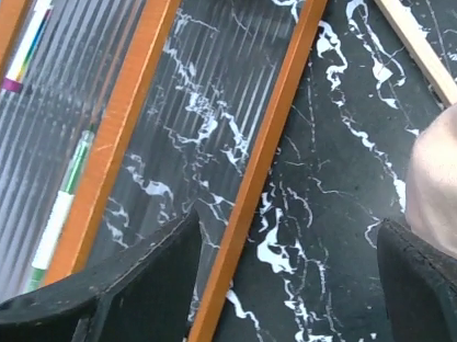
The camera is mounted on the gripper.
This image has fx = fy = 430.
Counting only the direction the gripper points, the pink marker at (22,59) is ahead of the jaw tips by 16.4 cm.
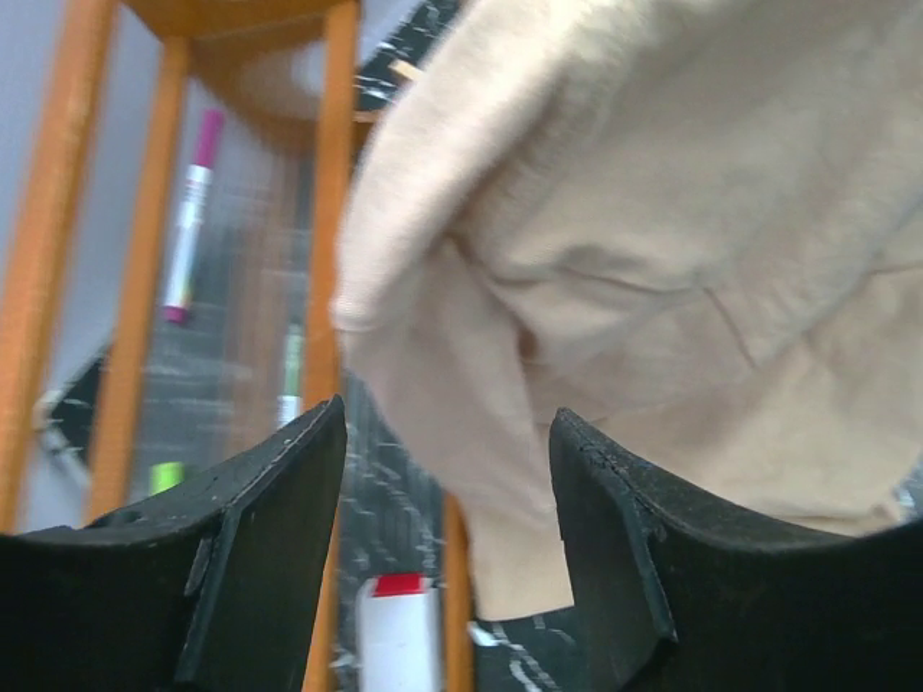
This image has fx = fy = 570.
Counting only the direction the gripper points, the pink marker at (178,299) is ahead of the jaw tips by 14.8 cm.
